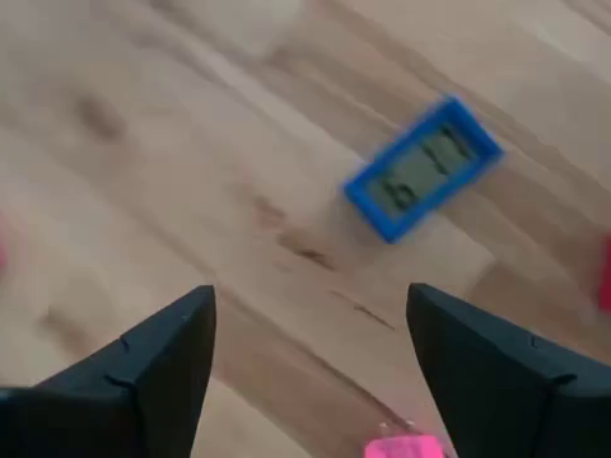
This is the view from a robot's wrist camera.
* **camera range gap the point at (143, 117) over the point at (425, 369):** 11.3 cm
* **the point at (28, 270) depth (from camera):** 22.1 cm
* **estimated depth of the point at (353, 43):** 19.8 cm
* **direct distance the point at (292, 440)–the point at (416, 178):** 14.3 cm
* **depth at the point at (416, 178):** 18.3 cm
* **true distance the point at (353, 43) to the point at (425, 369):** 15.8 cm
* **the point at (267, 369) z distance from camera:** 20.8 cm
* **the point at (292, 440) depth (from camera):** 20.8 cm
